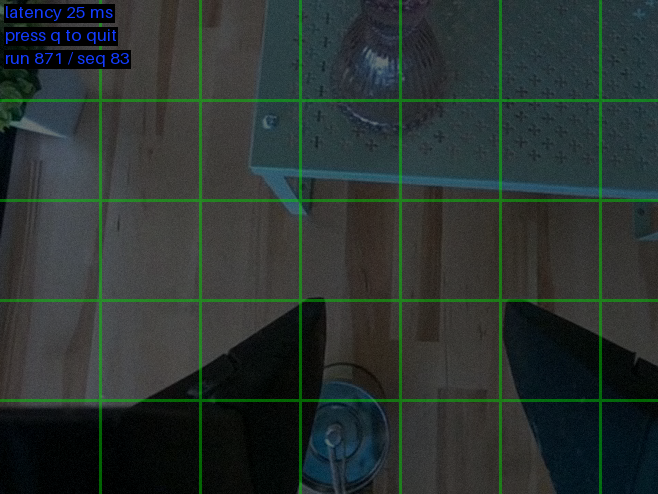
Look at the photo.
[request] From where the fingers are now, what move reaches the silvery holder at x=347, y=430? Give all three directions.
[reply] Left 32 mm / down 167 mm / forward 151 mm.
